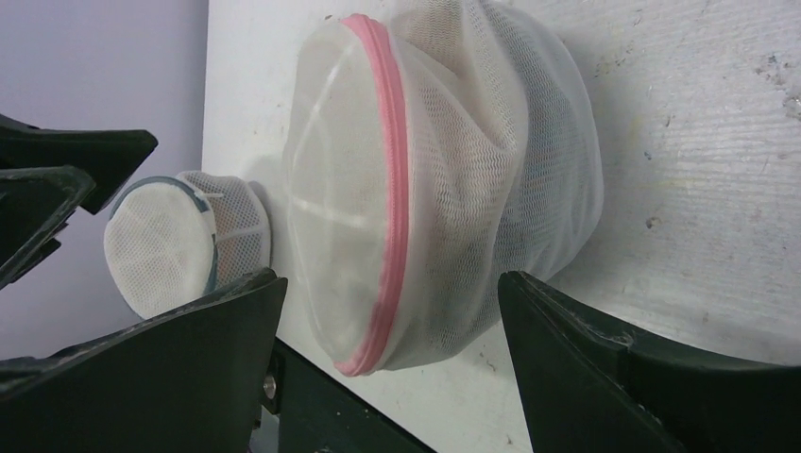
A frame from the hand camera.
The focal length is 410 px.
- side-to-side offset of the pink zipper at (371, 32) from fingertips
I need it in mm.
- 6 millimetres left
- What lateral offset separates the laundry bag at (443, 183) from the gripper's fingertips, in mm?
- 18 millimetres right
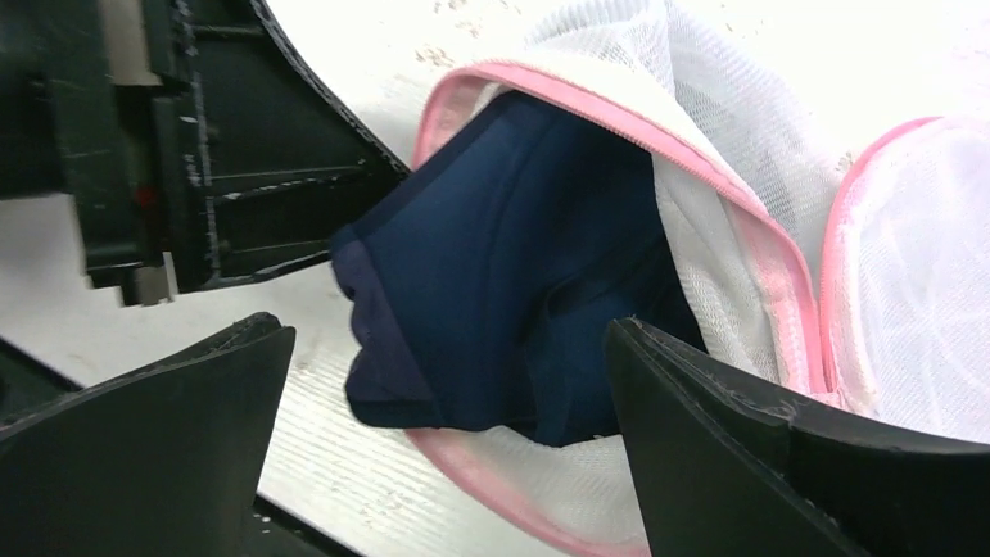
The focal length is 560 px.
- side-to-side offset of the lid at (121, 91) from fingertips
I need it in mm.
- 65 millimetres left
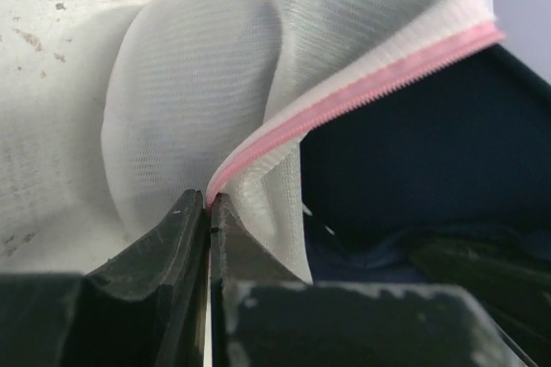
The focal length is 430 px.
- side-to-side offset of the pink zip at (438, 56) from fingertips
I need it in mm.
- 61 millimetres right
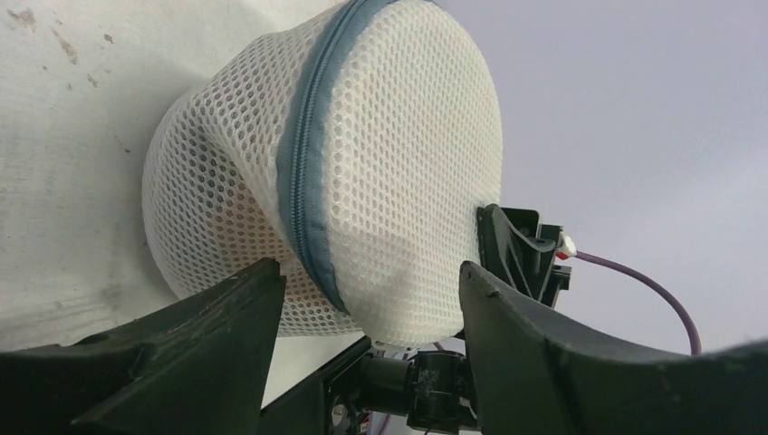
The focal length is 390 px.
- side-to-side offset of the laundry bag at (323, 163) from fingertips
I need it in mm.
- 12 millimetres left
